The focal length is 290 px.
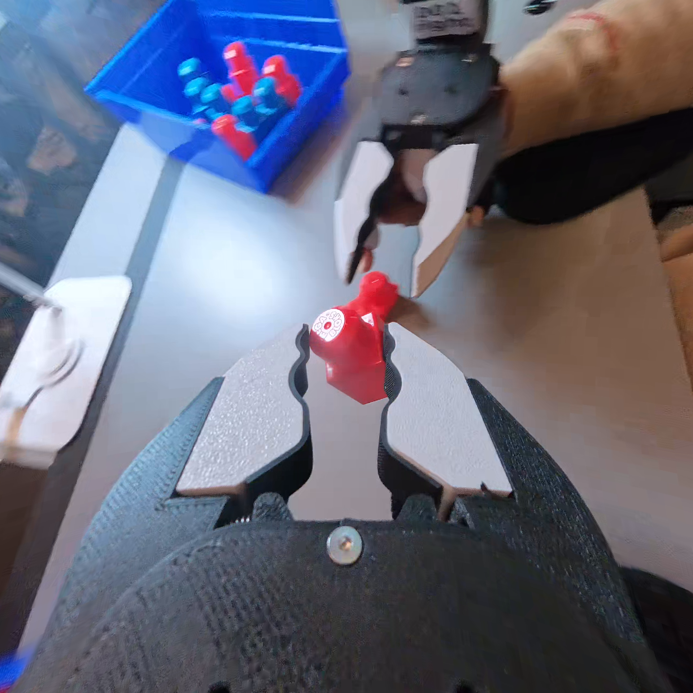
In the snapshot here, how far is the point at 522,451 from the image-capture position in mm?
71

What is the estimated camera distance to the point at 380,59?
423mm

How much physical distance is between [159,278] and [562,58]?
470 millimetres

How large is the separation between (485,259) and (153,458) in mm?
304

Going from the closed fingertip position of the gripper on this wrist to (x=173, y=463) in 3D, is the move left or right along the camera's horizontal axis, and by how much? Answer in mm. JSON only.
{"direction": "left", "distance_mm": 40}

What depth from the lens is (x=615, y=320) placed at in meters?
0.239

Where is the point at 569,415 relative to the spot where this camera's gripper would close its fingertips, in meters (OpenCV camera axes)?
(0.174, 0.062, 0.082)

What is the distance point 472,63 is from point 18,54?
87.14 inches

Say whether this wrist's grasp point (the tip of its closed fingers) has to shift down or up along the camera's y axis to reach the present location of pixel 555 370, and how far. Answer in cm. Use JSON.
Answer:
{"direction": "down", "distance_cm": 2.9}

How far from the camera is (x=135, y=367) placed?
354 millimetres

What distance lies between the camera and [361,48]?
1.448ft

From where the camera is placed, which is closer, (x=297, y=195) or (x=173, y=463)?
(x=173, y=463)

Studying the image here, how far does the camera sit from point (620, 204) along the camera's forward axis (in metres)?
0.268

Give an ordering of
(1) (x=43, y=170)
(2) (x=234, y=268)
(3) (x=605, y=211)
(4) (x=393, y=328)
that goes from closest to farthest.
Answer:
1. (4) (x=393, y=328)
2. (3) (x=605, y=211)
3. (2) (x=234, y=268)
4. (1) (x=43, y=170)

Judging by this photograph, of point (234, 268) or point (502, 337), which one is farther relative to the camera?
point (234, 268)

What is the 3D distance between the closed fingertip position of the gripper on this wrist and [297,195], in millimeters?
306

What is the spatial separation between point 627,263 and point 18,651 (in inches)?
26.05

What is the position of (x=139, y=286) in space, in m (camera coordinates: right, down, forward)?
(-0.284, -0.082, 0.399)

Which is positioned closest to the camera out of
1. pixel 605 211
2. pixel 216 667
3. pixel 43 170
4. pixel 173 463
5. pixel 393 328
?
pixel 216 667

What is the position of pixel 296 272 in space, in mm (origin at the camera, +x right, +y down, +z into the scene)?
(-59, -86, 339)

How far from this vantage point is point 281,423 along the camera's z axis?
3.05 inches

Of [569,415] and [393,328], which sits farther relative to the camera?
[569,415]

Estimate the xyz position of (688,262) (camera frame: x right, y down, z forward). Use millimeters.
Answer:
(286, -70, 243)

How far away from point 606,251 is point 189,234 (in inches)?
18.92

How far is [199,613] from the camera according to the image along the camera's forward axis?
0.139 ft

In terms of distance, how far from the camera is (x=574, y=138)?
280mm

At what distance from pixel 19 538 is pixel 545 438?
0.537 m
